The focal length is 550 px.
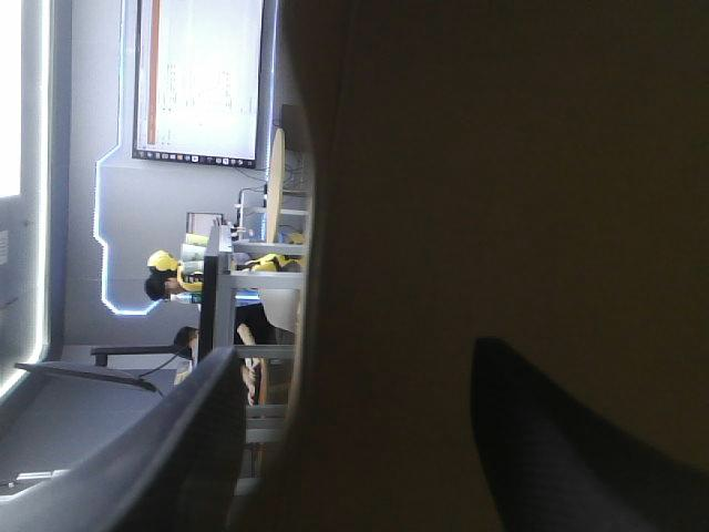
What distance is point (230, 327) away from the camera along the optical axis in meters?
2.177

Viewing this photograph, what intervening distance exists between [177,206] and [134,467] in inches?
265.42

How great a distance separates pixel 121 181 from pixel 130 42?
5.303 feet

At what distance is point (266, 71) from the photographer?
682.1 cm

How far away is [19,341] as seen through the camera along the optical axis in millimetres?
5213

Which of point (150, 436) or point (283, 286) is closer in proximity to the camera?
point (150, 436)

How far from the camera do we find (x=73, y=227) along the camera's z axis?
617.0 cm

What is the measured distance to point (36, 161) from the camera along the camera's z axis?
5.701 m

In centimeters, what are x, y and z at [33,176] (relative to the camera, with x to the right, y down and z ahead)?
(-322.8, -63.5, 565.0)

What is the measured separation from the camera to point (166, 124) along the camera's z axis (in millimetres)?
6581

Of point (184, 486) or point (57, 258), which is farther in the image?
point (57, 258)

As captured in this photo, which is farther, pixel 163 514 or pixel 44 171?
pixel 44 171

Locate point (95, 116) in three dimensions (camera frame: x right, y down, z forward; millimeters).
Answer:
(-2922, -1404, 6353)

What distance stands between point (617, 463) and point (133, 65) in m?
7.164

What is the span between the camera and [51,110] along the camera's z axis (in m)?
5.910

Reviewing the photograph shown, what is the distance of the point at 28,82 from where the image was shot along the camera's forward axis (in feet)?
18.529

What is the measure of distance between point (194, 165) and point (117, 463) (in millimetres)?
6847

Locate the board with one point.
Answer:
(499,166)
